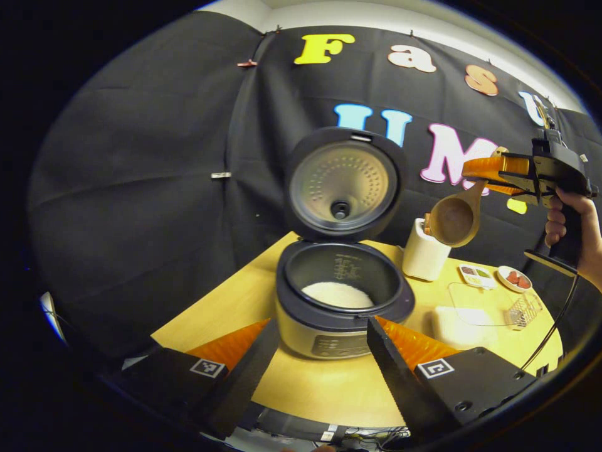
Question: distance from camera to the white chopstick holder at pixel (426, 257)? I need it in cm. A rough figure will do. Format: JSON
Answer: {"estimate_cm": 51}

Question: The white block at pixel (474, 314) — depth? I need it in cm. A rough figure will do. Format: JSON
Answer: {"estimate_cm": 32}

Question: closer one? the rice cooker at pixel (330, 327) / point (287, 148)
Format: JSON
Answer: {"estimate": "rice cooker at pixel (330, 327)"}

